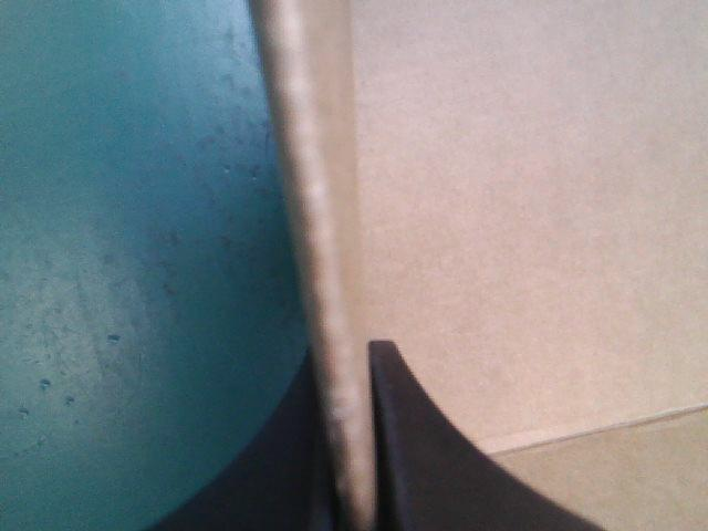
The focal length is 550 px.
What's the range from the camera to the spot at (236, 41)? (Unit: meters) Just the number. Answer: 0.19
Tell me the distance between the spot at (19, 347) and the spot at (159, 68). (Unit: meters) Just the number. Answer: 0.11
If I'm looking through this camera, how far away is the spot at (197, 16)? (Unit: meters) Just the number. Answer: 0.19
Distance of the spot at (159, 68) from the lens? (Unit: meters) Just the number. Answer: 0.19
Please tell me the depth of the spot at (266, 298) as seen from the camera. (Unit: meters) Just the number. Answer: 0.21
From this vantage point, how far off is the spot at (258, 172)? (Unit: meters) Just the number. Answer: 0.20
